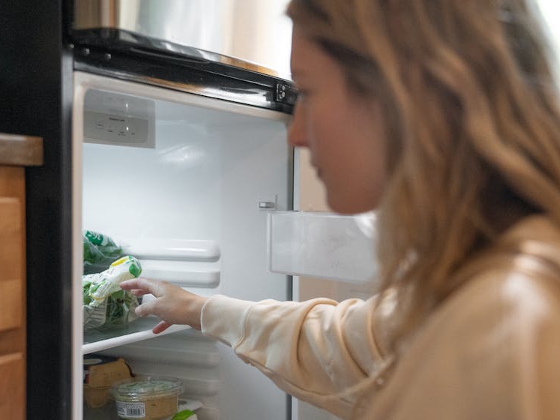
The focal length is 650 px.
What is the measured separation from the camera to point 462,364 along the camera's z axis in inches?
17.0

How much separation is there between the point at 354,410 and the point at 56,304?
419 mm

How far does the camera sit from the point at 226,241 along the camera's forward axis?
1.46 metres

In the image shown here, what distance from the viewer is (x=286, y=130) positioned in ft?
4.38

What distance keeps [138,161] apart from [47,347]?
2.25 ft

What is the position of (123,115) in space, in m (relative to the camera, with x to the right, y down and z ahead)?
(-0.30, -0.18, 1.24)

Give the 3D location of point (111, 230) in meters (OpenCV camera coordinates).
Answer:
(-0.40, 0.05, 1.54)

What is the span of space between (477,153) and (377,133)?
10 cm

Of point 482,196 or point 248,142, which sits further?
point 248,142

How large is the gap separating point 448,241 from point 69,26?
0.61 m

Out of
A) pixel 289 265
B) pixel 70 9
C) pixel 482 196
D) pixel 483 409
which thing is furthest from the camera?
pixel 289 265

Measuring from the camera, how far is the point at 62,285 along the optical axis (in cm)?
87

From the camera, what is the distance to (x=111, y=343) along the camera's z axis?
1.15 metres

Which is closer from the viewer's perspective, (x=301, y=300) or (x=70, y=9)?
(x=70, y=9)

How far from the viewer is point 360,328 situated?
0.89 m

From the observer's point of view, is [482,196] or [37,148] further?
[37,148]

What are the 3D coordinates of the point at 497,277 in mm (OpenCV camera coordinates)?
(146, 46, 436)

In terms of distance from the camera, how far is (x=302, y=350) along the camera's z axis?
95cm

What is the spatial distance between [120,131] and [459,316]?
950 millimetres

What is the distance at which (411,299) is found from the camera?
1.80 ft

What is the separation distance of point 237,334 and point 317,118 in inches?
19.7

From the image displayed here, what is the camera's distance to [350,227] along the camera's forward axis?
105cm

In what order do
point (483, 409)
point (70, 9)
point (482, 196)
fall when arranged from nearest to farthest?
point (483, 409) → point (482, 196) → point (70, 9)
